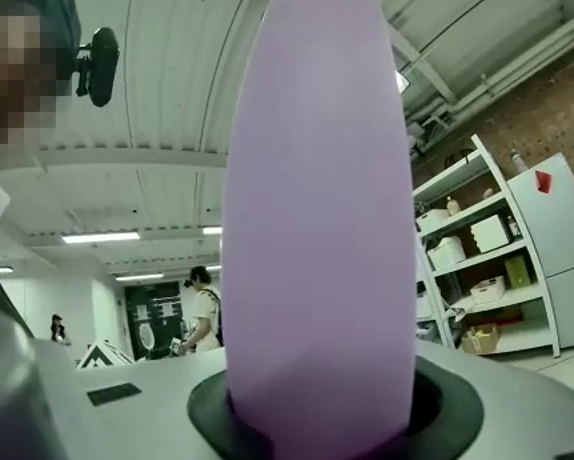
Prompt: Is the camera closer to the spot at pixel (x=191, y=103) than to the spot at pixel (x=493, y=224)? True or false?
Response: false

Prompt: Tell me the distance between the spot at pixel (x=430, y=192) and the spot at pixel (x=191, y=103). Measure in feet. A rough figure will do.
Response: 9 feet

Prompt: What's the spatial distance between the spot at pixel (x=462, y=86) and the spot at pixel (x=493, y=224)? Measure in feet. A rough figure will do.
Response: 6 feet

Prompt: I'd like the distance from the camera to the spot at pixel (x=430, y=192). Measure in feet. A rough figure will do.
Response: 6 feet

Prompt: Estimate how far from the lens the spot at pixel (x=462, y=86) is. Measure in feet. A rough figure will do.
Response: 5 feet

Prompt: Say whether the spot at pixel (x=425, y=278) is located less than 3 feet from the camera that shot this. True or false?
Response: false

